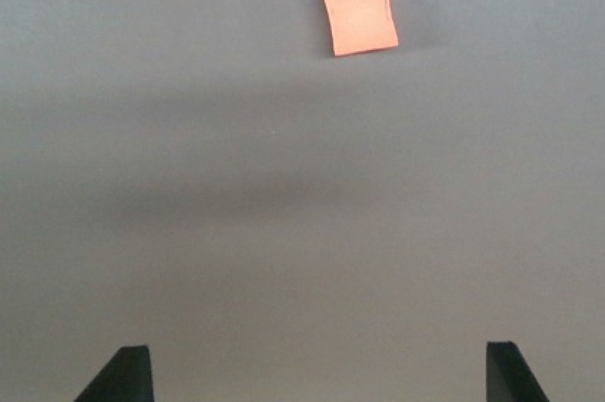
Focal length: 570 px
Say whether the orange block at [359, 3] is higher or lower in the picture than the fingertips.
In the picture, the orange block at [359, 3] appears higher than the fingertips.
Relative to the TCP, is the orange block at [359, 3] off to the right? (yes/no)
yes
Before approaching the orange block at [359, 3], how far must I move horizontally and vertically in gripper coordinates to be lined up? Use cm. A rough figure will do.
It's 2 cm to the right and 15 cm up in the gripper's frame.
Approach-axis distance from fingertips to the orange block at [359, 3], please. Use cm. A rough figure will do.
About 38 cm, forward only.
